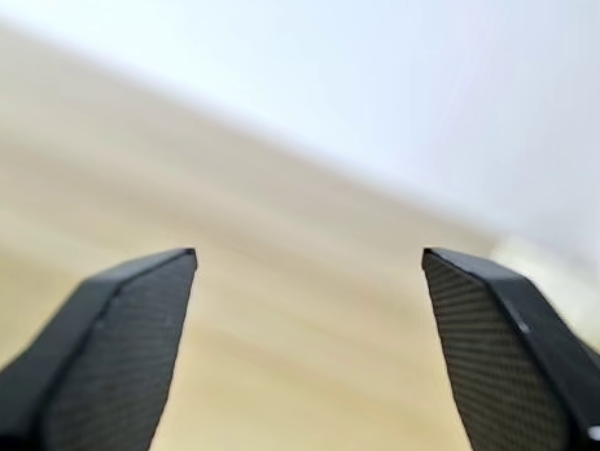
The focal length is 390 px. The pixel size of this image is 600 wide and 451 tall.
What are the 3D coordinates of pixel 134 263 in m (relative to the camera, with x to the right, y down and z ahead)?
(-0.033, 0.008, 0.075)

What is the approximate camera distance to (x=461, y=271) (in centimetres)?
8.1

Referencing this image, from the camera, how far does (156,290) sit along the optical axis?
77mm

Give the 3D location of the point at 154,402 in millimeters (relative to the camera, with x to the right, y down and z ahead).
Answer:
(-30, 37, 80)

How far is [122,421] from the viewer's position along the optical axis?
0.066m

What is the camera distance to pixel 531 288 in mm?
71

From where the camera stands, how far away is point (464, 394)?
3.19 inches

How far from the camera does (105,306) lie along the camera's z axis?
0.203ft

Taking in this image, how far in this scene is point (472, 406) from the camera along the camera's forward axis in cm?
7.8

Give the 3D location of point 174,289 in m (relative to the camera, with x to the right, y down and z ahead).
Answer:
(-0.029, 0.015, 0.088)

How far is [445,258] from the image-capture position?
90 millimetres

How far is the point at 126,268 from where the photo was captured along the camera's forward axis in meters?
0.072
